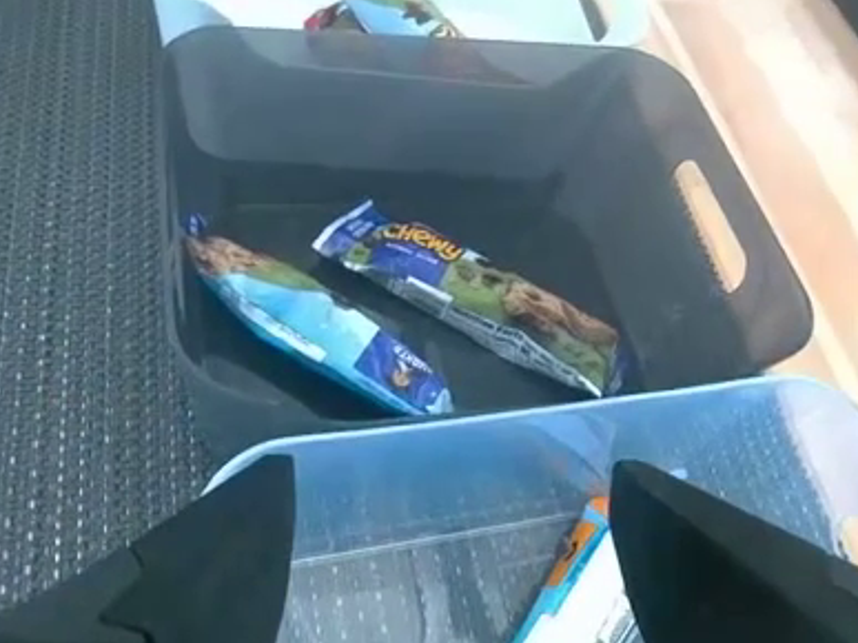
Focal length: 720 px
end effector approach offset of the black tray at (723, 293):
16.4cm
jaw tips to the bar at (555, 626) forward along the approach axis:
8.2cm
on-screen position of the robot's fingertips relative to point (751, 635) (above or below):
above
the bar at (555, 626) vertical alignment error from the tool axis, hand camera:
down 9.0cm
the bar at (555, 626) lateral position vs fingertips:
right 3.9cm
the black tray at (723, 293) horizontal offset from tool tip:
right 11.2cm
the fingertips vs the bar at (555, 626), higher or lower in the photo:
higher
